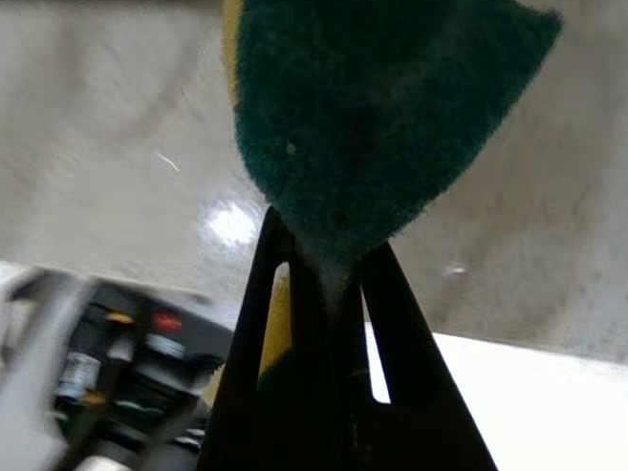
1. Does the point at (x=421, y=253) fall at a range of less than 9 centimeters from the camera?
Nope
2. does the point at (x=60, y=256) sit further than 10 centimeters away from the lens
Yep
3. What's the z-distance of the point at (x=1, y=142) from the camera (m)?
The camera is 0.230 meters from the point at (x=1, y=142).
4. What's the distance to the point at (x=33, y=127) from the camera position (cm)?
Depth: 22.6 centimeters.
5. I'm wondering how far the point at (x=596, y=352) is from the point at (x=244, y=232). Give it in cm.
The distance is about 12.6 centimeters.
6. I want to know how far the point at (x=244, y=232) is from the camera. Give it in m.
It's roughly 0.223 meters from the lens.
